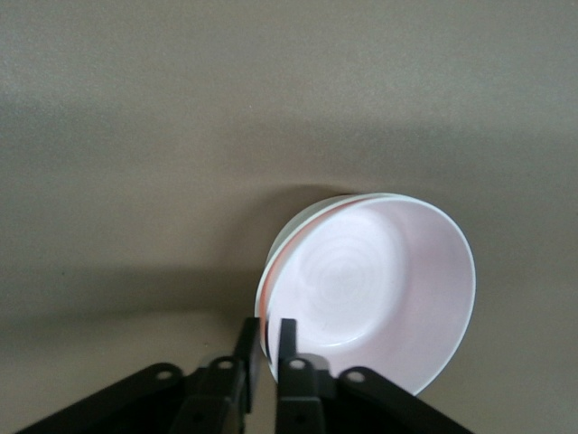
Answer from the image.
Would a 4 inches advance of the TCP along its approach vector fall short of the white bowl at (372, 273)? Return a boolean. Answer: False
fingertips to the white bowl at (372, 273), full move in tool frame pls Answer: It's 2.3 inches to the right, 1.1 inches up and 1.8 inches forward in the gripper's frame.
